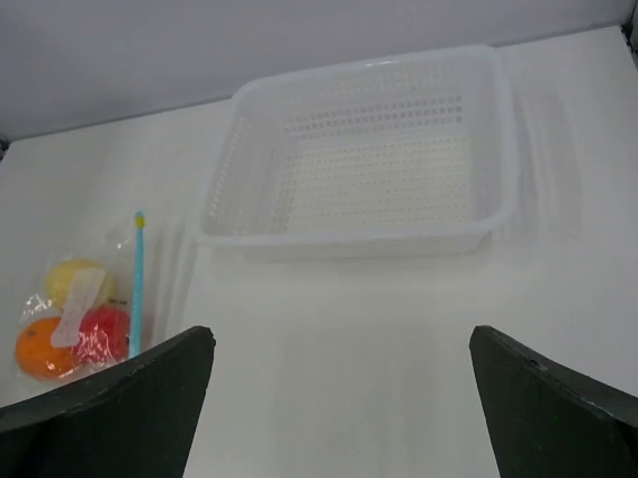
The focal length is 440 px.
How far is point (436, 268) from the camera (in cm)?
50.3
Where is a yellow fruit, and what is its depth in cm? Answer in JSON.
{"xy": [60, 278], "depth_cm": 55.5}
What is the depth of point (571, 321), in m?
0.44
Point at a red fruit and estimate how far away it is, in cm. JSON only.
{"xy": [105, 328], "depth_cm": 51.5}
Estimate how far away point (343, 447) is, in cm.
43.2
